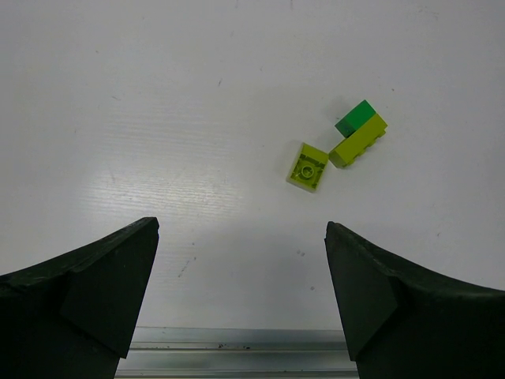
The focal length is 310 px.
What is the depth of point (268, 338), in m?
0.338
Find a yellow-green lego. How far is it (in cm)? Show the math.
Pixel: (311, 161)
Opposite edges: (300, 187), (317, 149)
Apparent size = sqrt((317 - 300)^2 + (187 - 149)^2) = 42 px
Actual size ≈ 4.6 cm
Depth = focal length * actual size / apparent size = 310 * 4.6 / 42 = 34.0 cm
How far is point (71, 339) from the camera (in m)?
0.080
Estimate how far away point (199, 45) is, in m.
0.354
